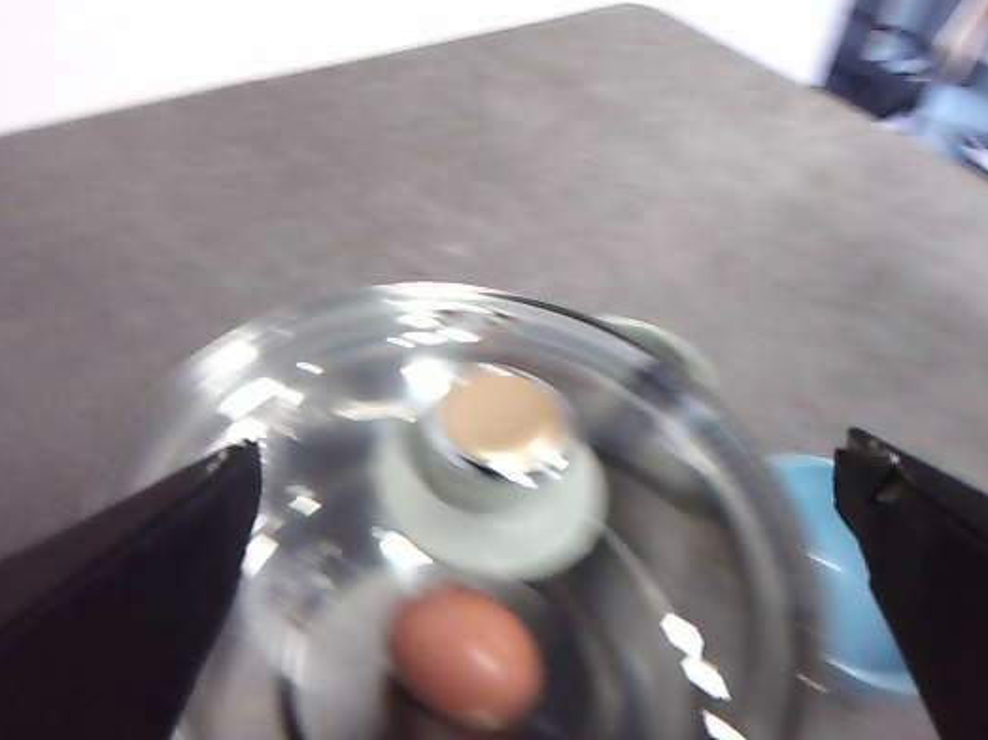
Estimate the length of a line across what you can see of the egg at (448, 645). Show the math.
Physical span ≈ 6.1 cm
Edge pixels: (395, 615), (536, 697)
Span in the image = √((536 - 395)² + (697 - 615)²) = 163 px
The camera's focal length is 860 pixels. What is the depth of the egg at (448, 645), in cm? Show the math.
Depth = focal length × physical span / span in the image = 860 × 6.1 / 163 = 32.2 cm
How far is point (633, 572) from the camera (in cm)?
38.7
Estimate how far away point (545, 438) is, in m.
0.267
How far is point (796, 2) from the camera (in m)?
1.452
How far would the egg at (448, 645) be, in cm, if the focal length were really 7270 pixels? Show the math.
Depth = focal length × physical span / span in the image = 7270 × 6.1 / 163 = 272.1 cm
